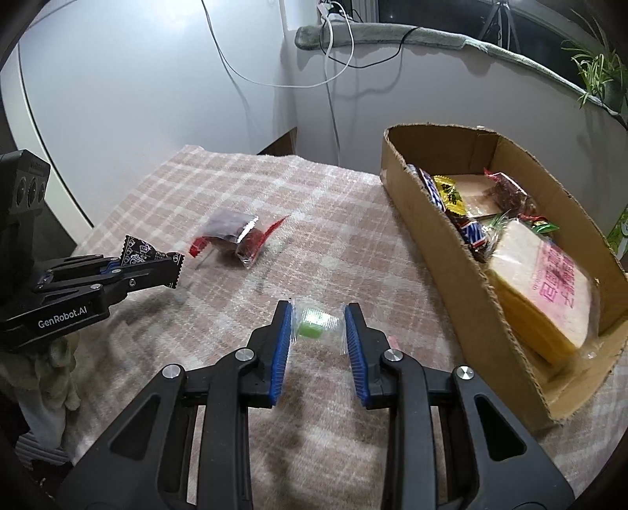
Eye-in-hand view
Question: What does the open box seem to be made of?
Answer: Brown cardboard

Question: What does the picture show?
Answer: Robot grippers work over a cloth-covered table with small wrapped items on it, beside an open box holding more packaged items.

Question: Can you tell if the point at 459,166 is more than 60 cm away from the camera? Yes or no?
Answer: no

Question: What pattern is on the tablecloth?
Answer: Checked, in beige and white

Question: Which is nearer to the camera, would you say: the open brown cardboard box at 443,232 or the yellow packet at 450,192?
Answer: the open brown cardboard box

